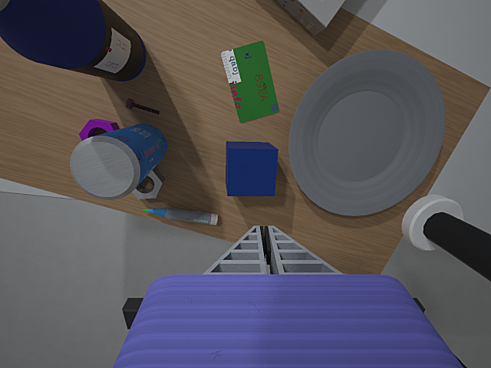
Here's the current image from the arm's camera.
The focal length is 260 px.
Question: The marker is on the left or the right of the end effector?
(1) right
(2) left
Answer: (2)

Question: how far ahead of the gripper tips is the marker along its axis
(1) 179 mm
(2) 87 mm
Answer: (1)

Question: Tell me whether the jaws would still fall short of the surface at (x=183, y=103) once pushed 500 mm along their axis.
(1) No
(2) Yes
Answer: (1)

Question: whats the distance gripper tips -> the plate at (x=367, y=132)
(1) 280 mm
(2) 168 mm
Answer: (1)

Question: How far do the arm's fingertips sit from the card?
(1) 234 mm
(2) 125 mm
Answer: (1)

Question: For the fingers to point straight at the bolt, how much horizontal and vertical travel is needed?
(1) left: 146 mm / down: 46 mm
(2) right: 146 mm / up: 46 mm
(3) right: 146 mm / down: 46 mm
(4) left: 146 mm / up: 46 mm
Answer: (4)

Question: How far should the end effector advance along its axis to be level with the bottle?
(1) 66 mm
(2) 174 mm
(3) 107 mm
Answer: (1)

